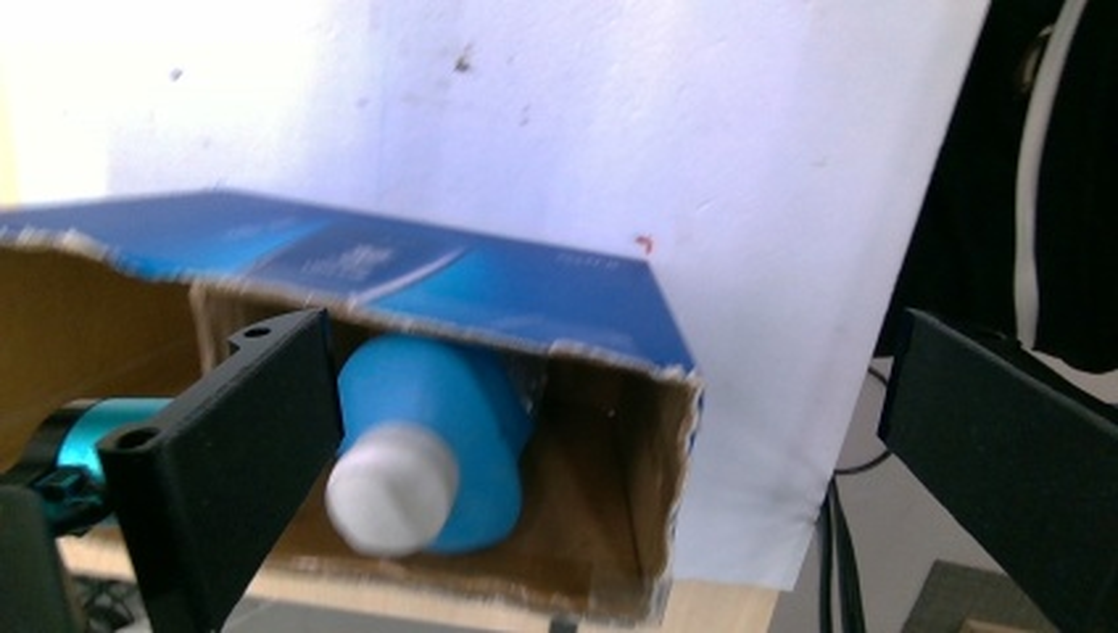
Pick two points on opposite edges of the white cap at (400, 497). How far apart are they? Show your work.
Actual span ≈ 3.2 cm
Opposite edges: (349, 451), (438, 531)
Span in the image = sqrt((438 - 349)^2 + (531 - 451)^2) = 120 px
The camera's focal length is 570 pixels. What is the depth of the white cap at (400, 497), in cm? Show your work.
Distance from the camera = focal length * actual span / span in the image = 570 * 3.2 / 120 = 15.2 cm
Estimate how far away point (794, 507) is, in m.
0.364
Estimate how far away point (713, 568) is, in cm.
37.8
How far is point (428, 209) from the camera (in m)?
0.320
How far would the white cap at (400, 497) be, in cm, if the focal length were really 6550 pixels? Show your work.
Distance from the camera = focal length * actual span / span in the image = 6550 * 3.2 / 120 = 174.7 cm
